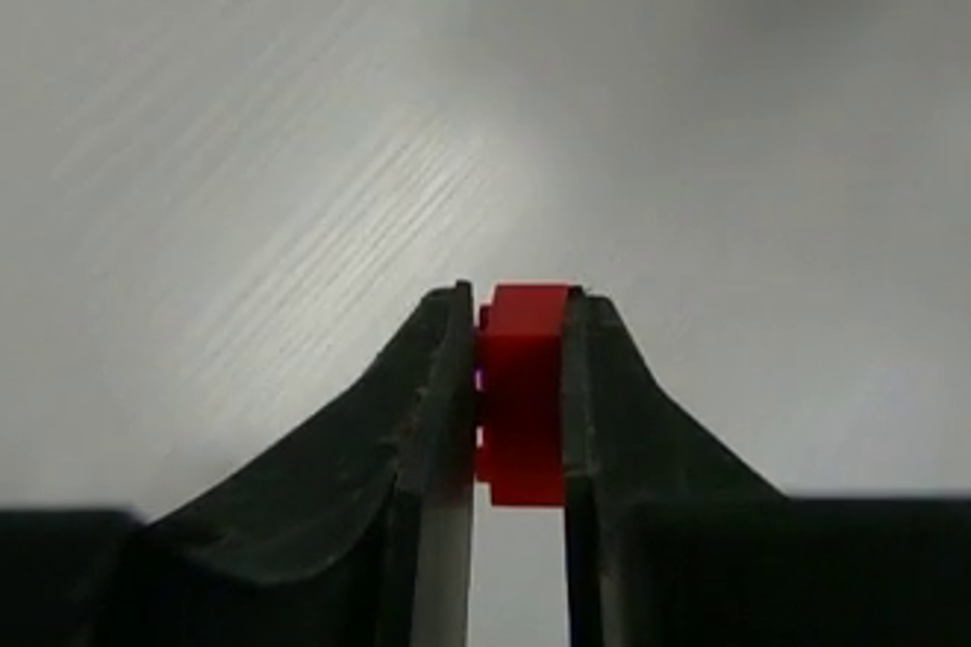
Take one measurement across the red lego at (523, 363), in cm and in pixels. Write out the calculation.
Actual span ≈ 2.7 cm
Opposite edges: (515, 508), (528, 285)
Apparent span = sqrt((528 - 515)^2 + (508 - 285)^2) = 223 px
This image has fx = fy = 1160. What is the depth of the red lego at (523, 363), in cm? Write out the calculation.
Depth = focal length * actual span / apparent span = 1160 * 2.7 / 223 = 14.0 cm
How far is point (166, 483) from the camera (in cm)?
26.0
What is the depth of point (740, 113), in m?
0.345
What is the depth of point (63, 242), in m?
0.266
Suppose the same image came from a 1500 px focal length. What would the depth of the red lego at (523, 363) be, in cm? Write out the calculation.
Depth = focal length * actual span / apparent span = 1500 * 2.7 / 223 = 18.2 cm
